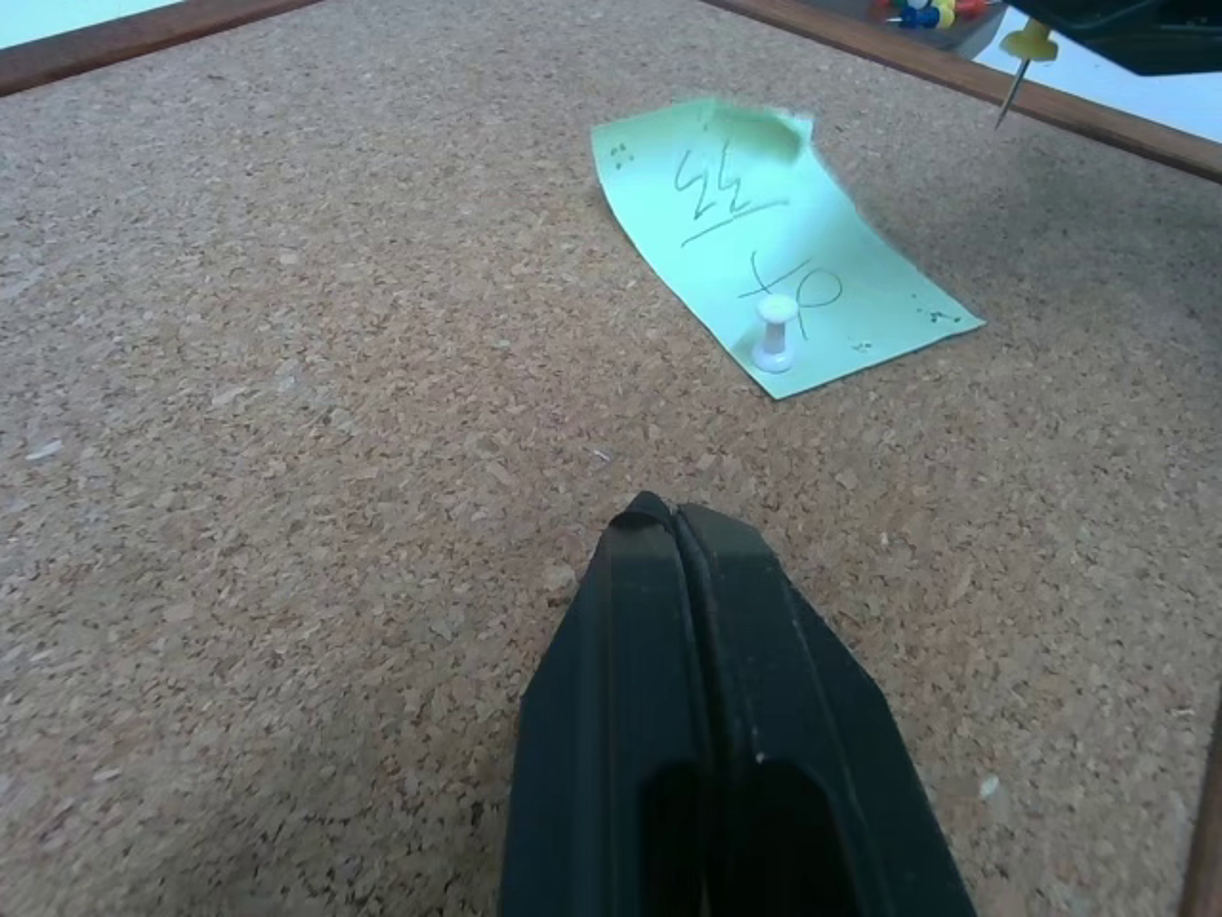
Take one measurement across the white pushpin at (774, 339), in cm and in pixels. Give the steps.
Actual size ~ 1.3 cm
Opposite edges: (771, 372), (778, 296)
Size in pixels = sqrt((778 - 771)**2 + (372 - 296)**2) = 76 px
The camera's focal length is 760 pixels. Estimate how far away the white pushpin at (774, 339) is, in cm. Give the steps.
Depth = focal length * actual size / size in pixels = 760 * 1.3 / 76 = 13.0 cm
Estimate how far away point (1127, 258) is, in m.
0.17
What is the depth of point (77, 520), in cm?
10.2
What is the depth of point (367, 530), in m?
0.10
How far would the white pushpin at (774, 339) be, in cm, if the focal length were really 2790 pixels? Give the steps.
Depth = focal length * actual size / size in pixels = 2790 * 1.3 / 76 = 47.7 cm
